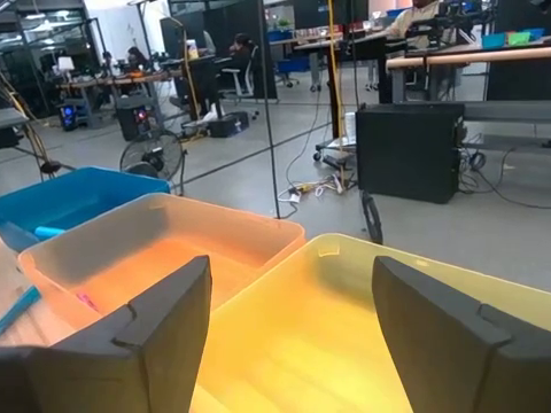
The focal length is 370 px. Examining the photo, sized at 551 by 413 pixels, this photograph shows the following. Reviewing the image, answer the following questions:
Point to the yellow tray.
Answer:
(378,333)

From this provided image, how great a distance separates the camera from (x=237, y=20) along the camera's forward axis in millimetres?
4883

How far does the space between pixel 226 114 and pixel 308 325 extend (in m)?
5.384

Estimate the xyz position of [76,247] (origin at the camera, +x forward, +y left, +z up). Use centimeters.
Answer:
(42.3, 23.3, -4.8)

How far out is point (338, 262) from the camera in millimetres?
347

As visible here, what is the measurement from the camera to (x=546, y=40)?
2108 mm

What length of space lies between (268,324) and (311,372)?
0.051m

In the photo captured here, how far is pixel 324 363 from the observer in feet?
0.953

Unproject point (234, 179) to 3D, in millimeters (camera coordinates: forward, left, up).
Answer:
(3421, 380, 247)

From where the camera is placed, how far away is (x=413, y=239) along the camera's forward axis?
6.807 ft

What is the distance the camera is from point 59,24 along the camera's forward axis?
492.0 cm

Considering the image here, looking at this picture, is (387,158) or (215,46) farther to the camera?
(215,46)

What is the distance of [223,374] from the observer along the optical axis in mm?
282

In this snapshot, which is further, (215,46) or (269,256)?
(215,46)

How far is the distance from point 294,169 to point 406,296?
3310 millimetres

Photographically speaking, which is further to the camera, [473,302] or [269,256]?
[269,256]

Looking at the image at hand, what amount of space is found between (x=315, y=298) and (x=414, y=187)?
87.31 inches

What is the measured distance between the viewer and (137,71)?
518.6cm
